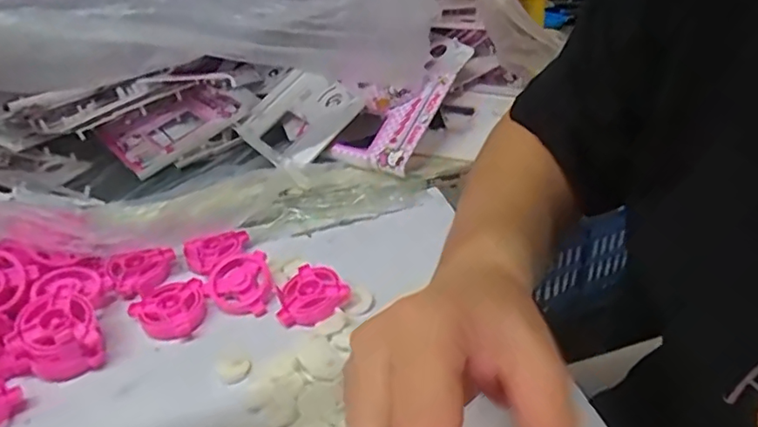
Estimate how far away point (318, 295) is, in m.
0.426
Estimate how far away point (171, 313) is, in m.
0.423
